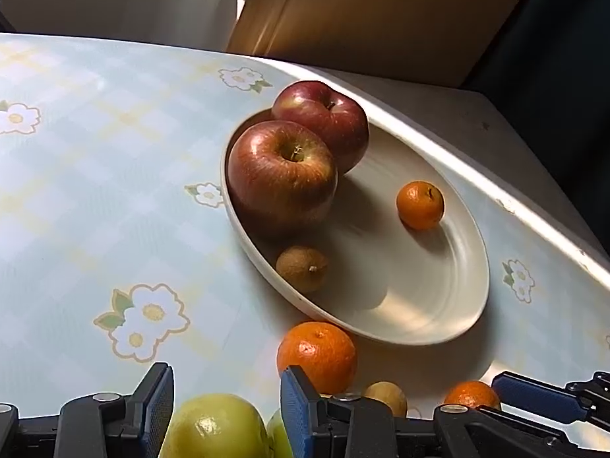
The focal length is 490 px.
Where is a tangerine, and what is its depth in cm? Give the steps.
Location: (316, 346)
Edges: (283, 337), (354, 372)
Apparent size = √((354 − 283)² + (372 − 337)²) = 79 px
Physical size ≈ 3.7 cm
Depth = focal length × physical size ÷ apparent size = 490 × 3.7 ÷ 79 = 22.9 cm
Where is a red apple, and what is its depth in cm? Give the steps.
Location: (312, 105)
Edges: (287, 86), (365, 151)
Apparent size = √((365 − 287)² + (151 − 86)²) = 102 px
Physical size ≈ 6.5 cm
Depth = focal length × physical size ÷ apparent size = 490 × 6.5 ÷ 102 = 31.2 cm
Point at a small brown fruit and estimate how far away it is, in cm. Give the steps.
Location: (301, 266)
Edges: (285, 250), (323, 284)
Apparent size = √((323 − 285)² + (284 − 250)²) = 51 px
Physical size ≈ 2.7 cm
Depth = focal length × physical size ÷ apparent size = 490 × 2.7 ÷ 51 = 25.9 cm
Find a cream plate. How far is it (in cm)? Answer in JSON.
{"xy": [400, 286], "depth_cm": 30.0}
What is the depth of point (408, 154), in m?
0.36
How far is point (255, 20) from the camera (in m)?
0.47
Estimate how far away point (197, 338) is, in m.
0.24
